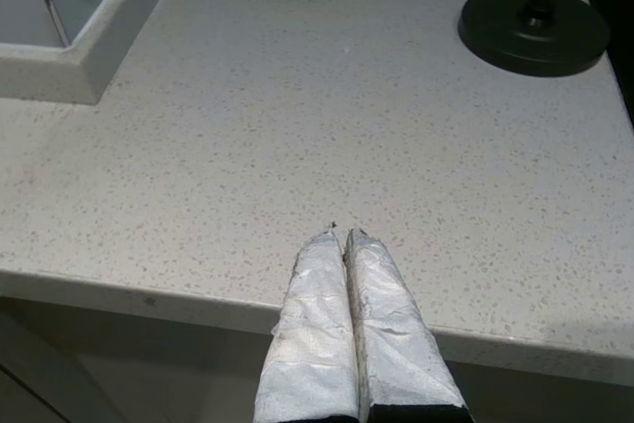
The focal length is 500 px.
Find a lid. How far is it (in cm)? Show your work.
Position in the image: (533, 31)
Edge pixels: (460, 33), (609, 33)
Size in the image = 609 - 460 = 149 px
True size ~ 14.2 cm
Depth = focal length * true size / size in the image = 500 * 14.2 / 149 = 47.7 cm
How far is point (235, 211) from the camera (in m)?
0.37
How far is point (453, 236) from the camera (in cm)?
35.7
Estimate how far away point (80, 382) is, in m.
0.56
